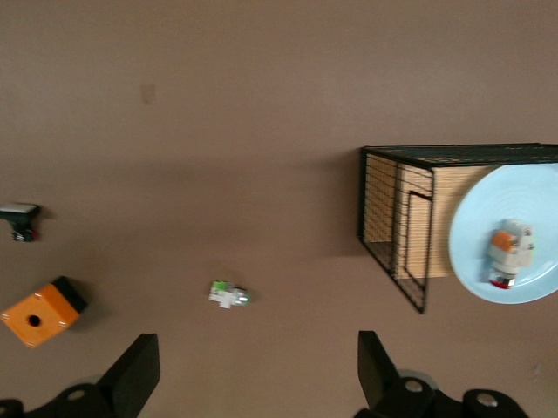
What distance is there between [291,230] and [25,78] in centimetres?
46.1

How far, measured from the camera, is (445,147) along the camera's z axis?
526mm

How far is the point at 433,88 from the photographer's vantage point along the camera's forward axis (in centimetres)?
52.2

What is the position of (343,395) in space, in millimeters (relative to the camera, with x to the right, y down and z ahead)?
(123, 362, 663)

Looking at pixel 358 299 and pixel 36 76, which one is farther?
pixel 358 299

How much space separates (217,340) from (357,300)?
0.872ft

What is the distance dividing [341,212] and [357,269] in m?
0.110

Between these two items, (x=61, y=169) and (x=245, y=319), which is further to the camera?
(x=245, y=319)

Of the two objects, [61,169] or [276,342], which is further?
[276,342]

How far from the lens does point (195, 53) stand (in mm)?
494

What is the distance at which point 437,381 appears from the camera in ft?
2.178

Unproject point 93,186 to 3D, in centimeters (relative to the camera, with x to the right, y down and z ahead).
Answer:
(-30.1, -4.2, 53.8)

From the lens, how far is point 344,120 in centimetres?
52.8

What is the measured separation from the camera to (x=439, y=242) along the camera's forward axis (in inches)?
16.13

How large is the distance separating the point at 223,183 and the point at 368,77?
0.912ft

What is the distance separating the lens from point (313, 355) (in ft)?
2.088

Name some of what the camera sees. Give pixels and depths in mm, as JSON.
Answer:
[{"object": "red button", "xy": [510, 252], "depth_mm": 403}, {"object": "black white-faced button", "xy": [19, 219], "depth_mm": 513}, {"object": "white green-capped switch", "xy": [228, 295], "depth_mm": 561}, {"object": "plate", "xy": [488, 205], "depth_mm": 400}, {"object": "orange block", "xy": [39, 314], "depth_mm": 519}]

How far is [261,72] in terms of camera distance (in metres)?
0.505
